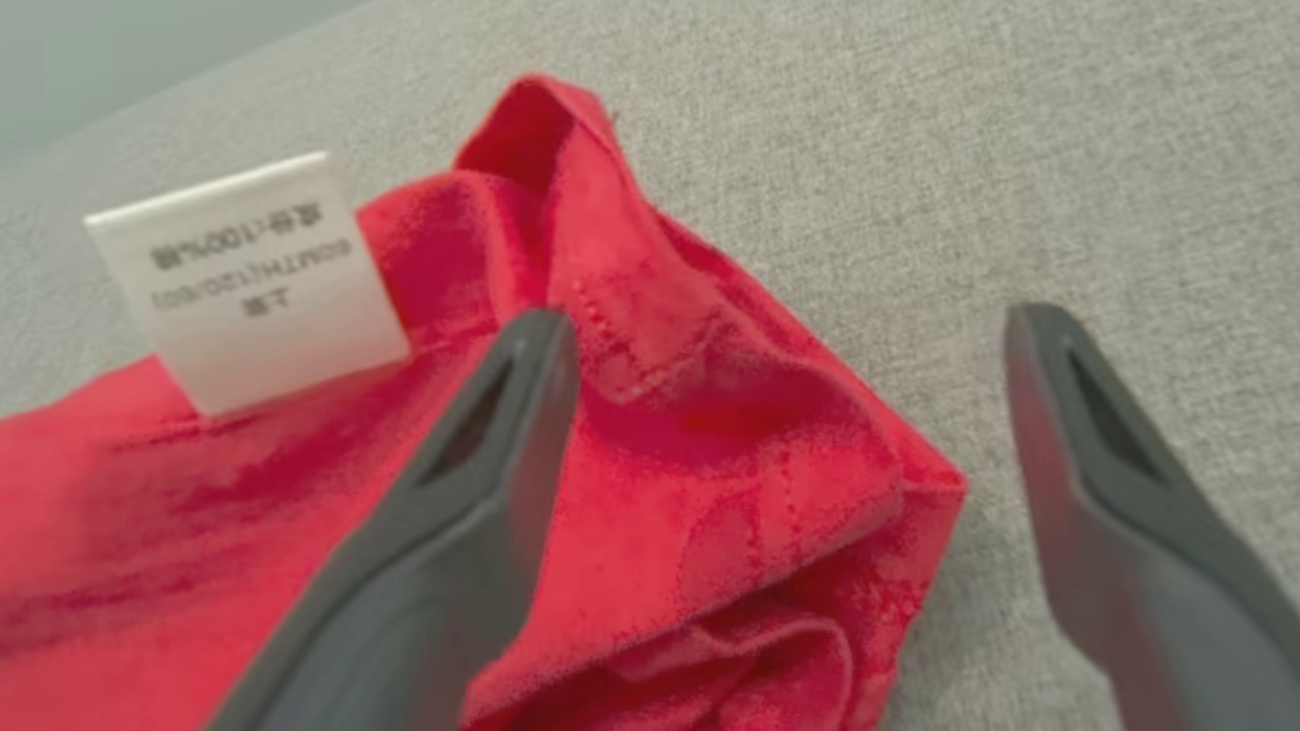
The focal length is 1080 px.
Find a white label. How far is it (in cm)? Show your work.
Location: (244, 262)
Edges: (138, 320), (369, 250)
Size in the image = √((369 - 138)² + (320 - 250)²) = 241 px
Real size ≈ 2.7 cm
Distance from the camera = focal length × real size / size in the image = 1080 × 2.7 / 241 = 12.1 cm
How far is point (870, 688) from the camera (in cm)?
13.2
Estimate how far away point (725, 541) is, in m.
0.12
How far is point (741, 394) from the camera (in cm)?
12.2
